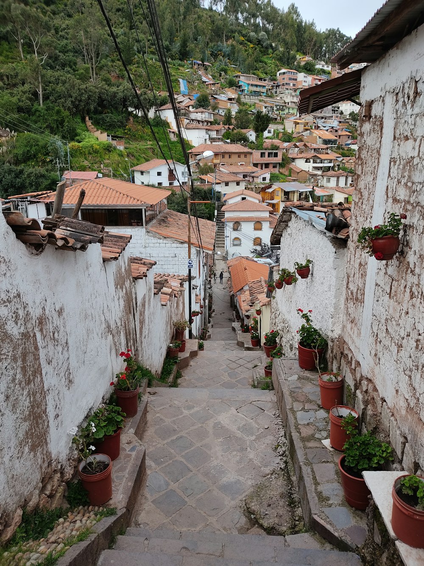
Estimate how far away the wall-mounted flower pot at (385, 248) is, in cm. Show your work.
Opposite edges: (370, 242), (399, 242)
Physical size ≈ 26.9 cm
Size in the image = 399 - 370 = 29 px
Focal length ≈ 370 px
Distance from the camera = focal length · physical size / size in the image = 370 · 26.9 / 29 = 343.2 cm
